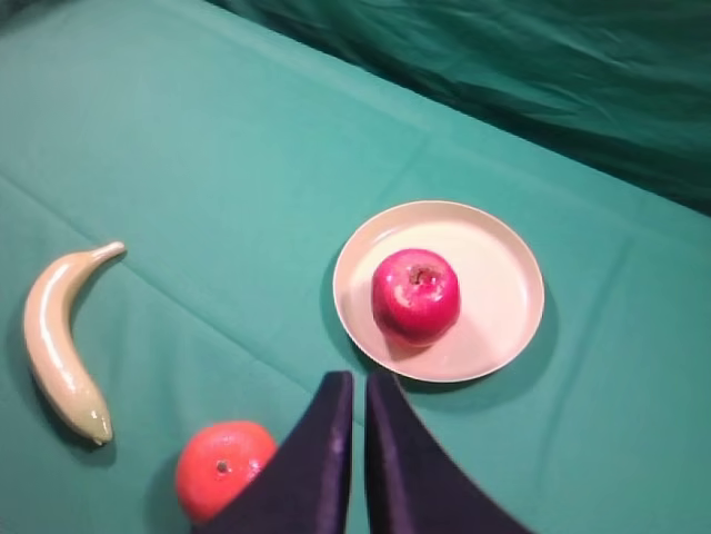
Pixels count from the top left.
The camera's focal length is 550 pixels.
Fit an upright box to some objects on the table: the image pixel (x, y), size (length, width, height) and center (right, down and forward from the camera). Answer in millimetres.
yellow banana: [58, 368]; [188, 72, 36]; [-242, 63, 481] mm

